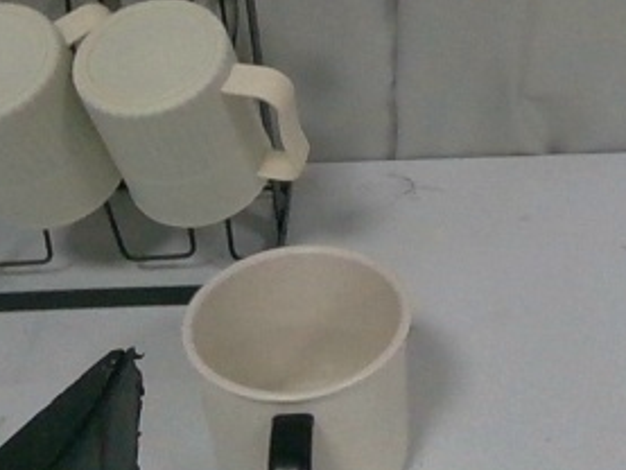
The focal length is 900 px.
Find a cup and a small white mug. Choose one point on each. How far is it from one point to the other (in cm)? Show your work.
Cup: pixel (294, 335), depth ≈ 43.6 cm
Small white mug: pixel (168, 96), depth ≈ 40.9 cm
Difference across the image ≈ 12.7 cm
Depth difference = 43.6 - 40.9 = 2.7 cm
Total distance = √(difference across the image² + depth difference²) = √(12.7² + 2.7²) = 13.0 cm
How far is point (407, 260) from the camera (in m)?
0.538
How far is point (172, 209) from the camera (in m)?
0.466
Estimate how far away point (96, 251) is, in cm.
53.7
